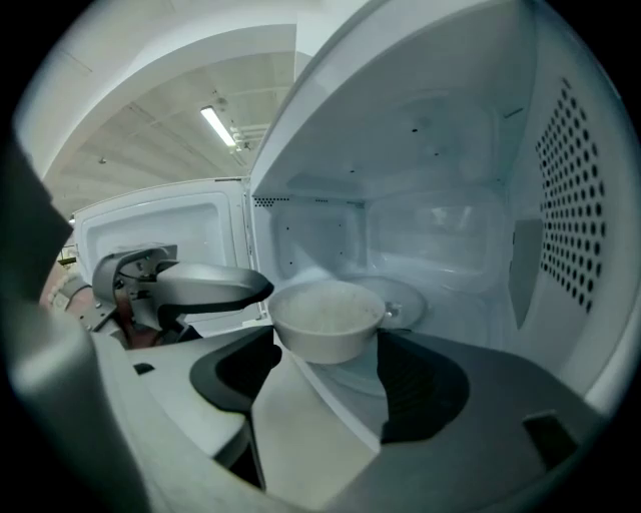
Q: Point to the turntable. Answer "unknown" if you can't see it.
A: column 407, row 302
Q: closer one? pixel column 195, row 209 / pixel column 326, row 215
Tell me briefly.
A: I'd say pixel column 195, row 209.
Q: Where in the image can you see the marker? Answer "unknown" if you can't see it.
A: unknown
